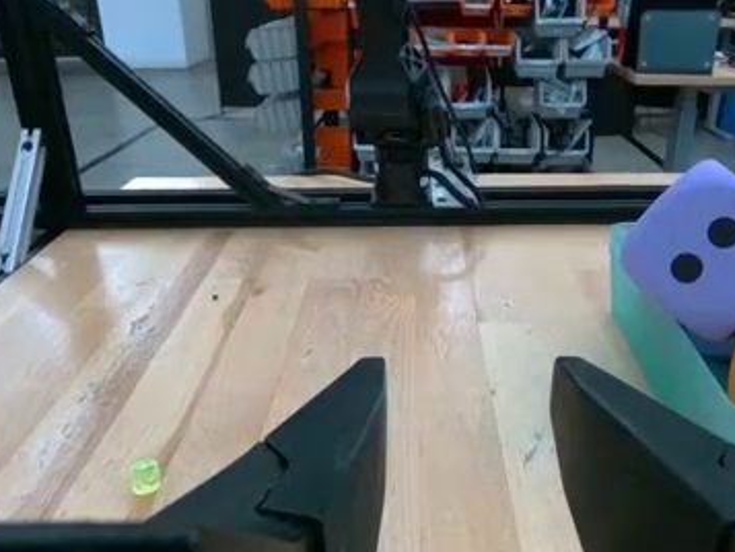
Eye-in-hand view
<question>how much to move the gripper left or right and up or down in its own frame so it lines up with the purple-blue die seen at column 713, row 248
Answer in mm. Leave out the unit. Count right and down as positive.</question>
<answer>(156, 58)</answer>
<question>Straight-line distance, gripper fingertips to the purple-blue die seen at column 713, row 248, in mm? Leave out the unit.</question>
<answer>298</answer>
